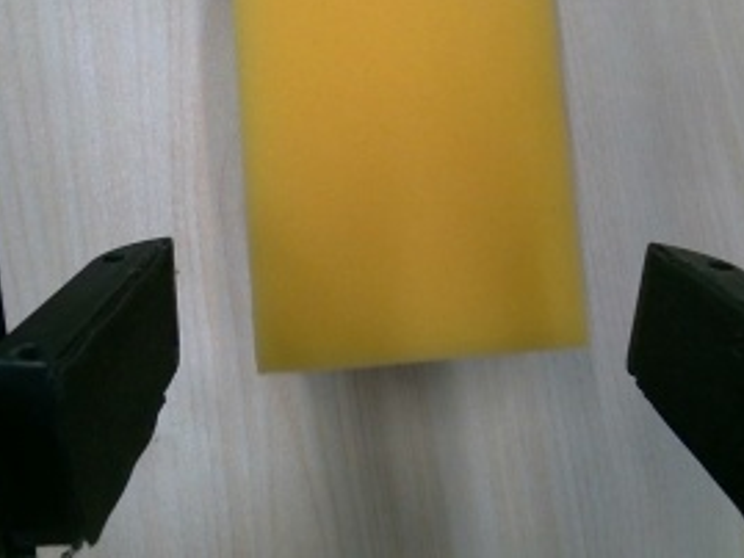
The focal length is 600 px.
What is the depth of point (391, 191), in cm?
12.7
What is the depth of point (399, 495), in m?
0.159
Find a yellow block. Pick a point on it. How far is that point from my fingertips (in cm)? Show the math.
Where the fingertips would meet: pixel (392, 261), depth ≈ 11.2 cm
Yellow block: pixel (413, 225), depth ≈ 12.7 cm
Ahead = object depth - fingertip depth = 12.7 - 11.2 = 1.5 cm
Right of the fingertips ≈ 0.6 cm
Down from the fingertips ≈ -0.7 cm
Straight-line distance = √(ahead² + right² + down²) = √(1.5² + 0.6² + (-0.7)²) = 1.8 cm
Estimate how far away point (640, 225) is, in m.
0.161
